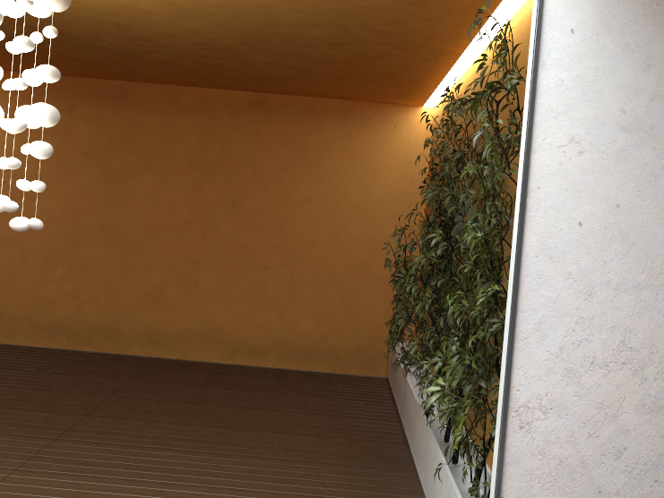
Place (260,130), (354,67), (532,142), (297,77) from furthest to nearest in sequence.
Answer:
(260,130) > (297,77) > (354,67) > (532,142)

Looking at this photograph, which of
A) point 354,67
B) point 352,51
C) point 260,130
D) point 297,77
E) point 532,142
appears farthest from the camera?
point 260,130

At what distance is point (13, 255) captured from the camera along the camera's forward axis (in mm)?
8762

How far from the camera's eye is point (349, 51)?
6152mm

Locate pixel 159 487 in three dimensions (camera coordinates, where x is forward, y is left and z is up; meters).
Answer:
(4.75, 1.02, -1.41)

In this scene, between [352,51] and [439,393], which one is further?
[352,51]

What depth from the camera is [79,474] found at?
15.9 ft

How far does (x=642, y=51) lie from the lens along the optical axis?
2.99 metres

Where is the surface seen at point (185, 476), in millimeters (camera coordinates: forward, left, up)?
(5002, 910, -1413)

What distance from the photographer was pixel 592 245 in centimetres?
301

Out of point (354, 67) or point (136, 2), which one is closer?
point (136, 2)

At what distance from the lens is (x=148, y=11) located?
213 inches

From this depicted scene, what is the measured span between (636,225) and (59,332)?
719cm

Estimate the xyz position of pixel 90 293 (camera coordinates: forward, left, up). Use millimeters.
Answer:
(8774, 2657, -487)

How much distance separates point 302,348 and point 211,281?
125 cm

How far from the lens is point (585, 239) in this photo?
119 inches

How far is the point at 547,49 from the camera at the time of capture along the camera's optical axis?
9.80ft

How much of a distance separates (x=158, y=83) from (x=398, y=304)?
4869mm

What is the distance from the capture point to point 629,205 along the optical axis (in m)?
3.01

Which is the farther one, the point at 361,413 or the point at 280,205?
the point at 280,205

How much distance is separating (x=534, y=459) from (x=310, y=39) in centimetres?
378

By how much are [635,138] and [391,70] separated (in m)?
3.98

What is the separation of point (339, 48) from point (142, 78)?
310 centimetres
